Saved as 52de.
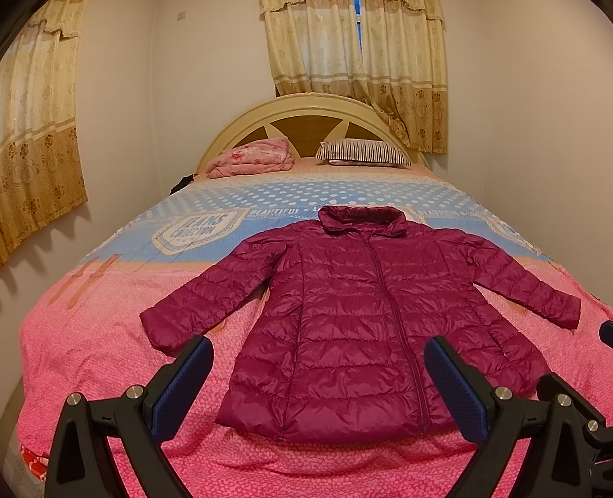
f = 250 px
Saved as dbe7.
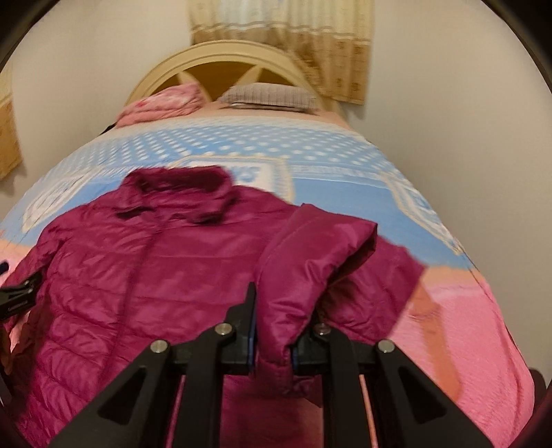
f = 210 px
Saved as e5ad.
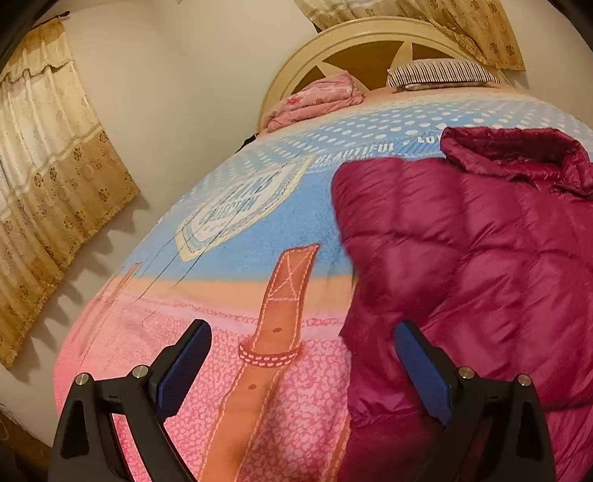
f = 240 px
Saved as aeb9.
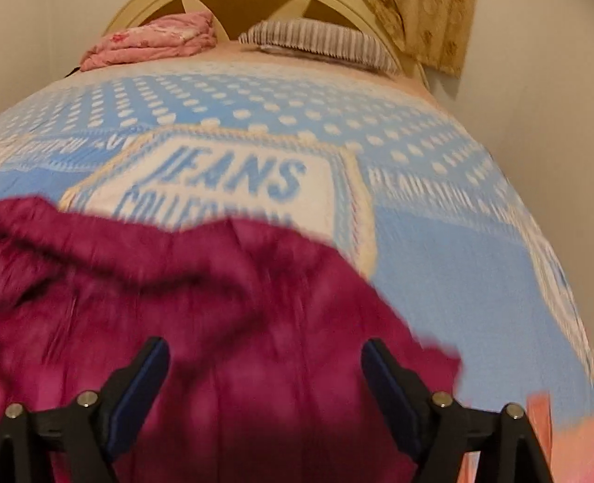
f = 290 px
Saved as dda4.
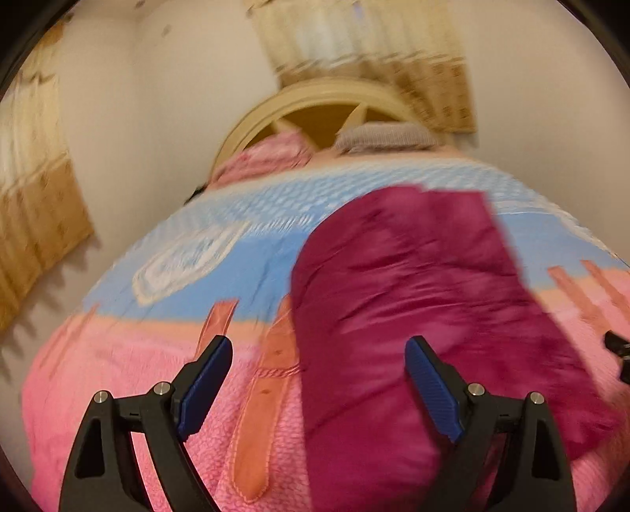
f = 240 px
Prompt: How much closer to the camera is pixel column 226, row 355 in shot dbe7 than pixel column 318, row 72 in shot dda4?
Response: 3.8 feet

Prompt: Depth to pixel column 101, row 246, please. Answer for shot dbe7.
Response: ~0.8 feet

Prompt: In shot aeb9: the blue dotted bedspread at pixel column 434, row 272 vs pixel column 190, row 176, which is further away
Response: pixel column 190, row 176

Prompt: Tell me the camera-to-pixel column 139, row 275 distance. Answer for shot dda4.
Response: ~1.7 feet

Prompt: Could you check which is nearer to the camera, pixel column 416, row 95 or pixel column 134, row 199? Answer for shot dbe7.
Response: pixel column 134, row 199

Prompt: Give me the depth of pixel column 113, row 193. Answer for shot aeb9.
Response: ~0.8 feet

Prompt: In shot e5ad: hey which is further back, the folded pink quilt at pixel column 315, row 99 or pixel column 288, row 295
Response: the folded pink quilt at pixel column 315, row 99

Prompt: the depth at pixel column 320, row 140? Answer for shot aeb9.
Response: ~1.3 feet

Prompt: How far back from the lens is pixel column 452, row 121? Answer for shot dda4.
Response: ~4.0 feet

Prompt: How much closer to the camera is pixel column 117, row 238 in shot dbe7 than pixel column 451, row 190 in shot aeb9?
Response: 0.3 feet

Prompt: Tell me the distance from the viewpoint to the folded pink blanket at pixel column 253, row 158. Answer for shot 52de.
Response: ~4.9 feet

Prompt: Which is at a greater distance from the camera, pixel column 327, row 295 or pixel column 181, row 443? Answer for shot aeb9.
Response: pixel column 327, row 295

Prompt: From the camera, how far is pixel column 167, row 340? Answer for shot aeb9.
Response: ~0.4 feet

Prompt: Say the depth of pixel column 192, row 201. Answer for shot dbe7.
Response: ~1.1 feet

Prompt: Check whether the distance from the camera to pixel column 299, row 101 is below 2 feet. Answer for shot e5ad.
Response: no

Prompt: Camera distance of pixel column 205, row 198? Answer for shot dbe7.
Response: ~1.1 feet

